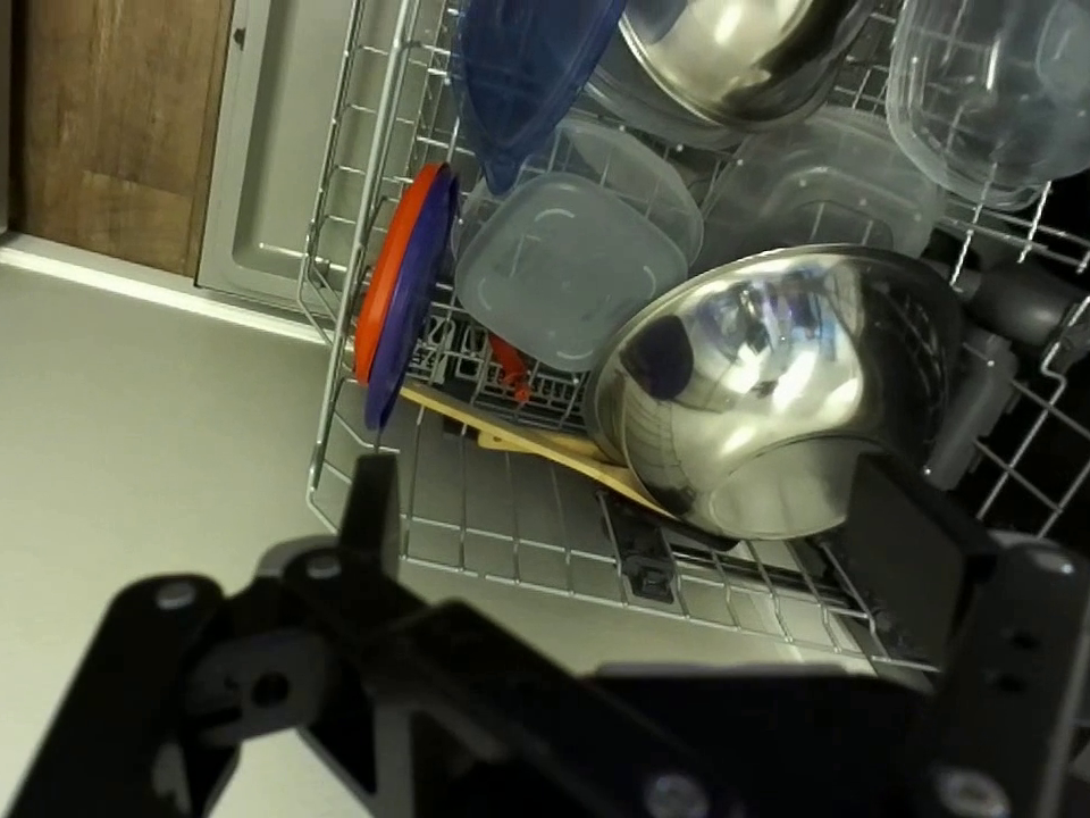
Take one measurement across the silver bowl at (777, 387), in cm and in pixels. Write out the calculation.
Actual span ≈ 25.9 cm
Edge pixels: (644, 486), (936, 276)
Span in pixels = √((936 - 644)² + (486 - 276)²) = 360 px
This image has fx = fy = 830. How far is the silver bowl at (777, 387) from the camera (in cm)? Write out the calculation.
Distance = focal length · actual span / span in pixels = 830 · 25.9 / 360 = 59.7 cm
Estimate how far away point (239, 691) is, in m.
0.113
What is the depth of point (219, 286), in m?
1.063
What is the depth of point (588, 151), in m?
0.567
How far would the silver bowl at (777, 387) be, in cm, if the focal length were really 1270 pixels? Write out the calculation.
Distance = focal length · actual span / span in pixels = 1270 · 25.9 / 360 = 91.4 cm
